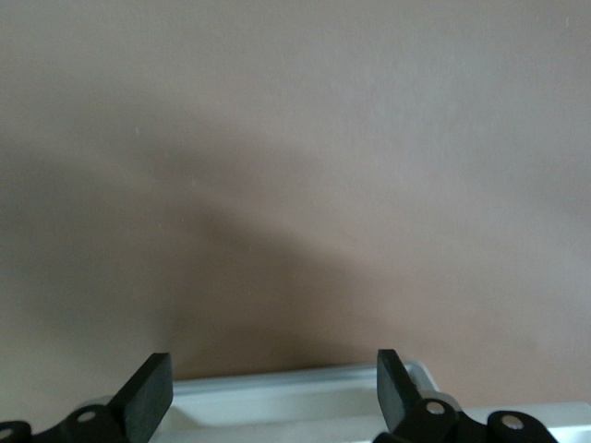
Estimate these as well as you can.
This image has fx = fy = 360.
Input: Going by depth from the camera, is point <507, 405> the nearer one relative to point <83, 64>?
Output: no
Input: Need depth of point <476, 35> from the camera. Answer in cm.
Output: 28.1 centimetres
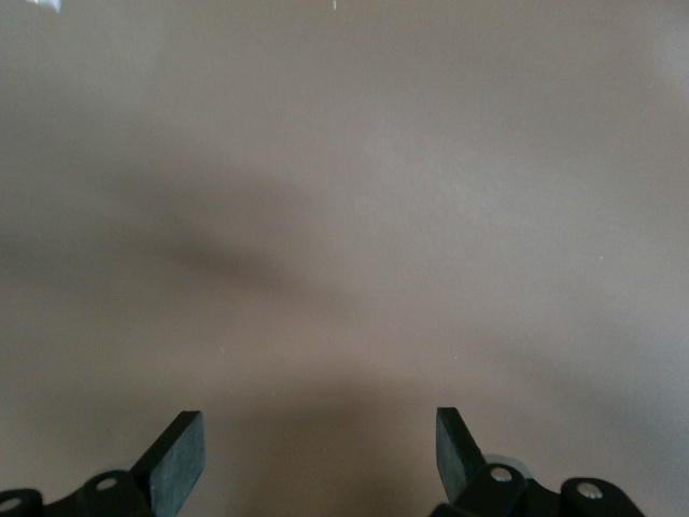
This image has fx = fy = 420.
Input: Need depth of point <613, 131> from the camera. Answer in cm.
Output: 36.4 centimetres
